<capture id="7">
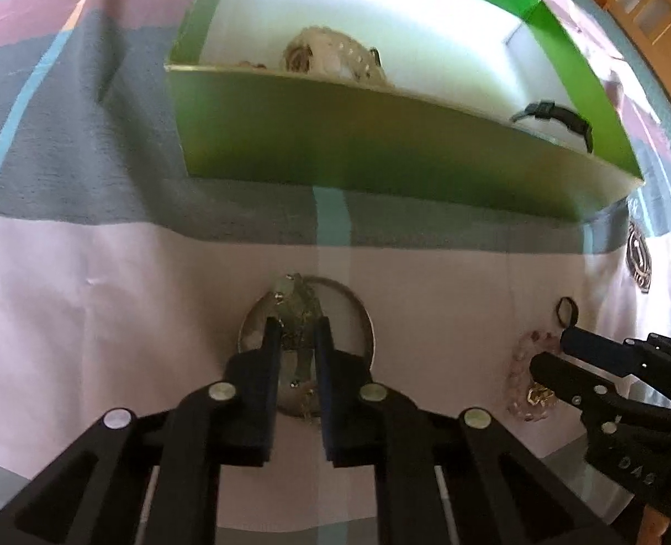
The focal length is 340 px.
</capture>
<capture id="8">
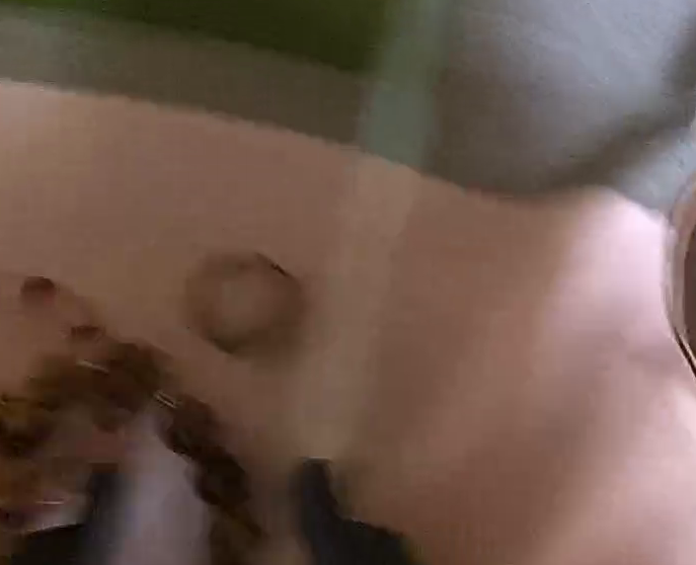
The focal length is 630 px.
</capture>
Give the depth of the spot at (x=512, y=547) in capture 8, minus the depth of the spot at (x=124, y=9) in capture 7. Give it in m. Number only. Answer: -0.032
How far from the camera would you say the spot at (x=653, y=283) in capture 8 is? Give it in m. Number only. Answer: 0.152
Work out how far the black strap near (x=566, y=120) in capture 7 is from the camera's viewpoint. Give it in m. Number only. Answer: 0.152
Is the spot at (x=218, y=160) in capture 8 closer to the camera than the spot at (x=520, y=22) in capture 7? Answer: Yep.
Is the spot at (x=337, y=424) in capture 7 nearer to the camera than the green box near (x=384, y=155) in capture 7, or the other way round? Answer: spot at (x=337, y=424) in capture 7
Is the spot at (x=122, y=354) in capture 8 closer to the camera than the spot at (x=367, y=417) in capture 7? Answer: Nope.
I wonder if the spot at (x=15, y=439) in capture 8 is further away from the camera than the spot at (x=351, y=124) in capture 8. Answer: Nope.
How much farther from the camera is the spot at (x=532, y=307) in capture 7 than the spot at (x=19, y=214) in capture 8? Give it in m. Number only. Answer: 0.057
